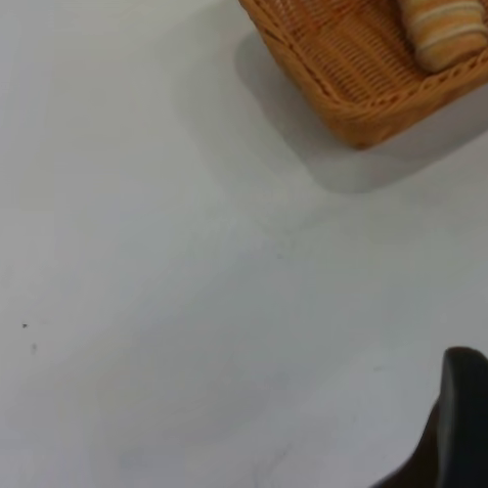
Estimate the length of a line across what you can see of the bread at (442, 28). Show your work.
True span ≈ 6.1 cm
Edges: (408, 36), (483, 20)
Span in pixels = sqrt((483 - 408)^2 + (36 - 20)^2) = 77 px
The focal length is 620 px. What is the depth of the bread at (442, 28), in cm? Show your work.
Distance from the camera = focal length * true span / span in pixels = 620 * 6.1 / 77 = 49.1 cm
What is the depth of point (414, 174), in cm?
51.3
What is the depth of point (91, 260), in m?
0.490
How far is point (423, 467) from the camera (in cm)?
41.5
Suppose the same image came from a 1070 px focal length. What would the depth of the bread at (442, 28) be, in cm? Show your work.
Distance from the camera = focal length * true span / span in pixels = 1070 * 6.1 / 77 = 84.8 cm
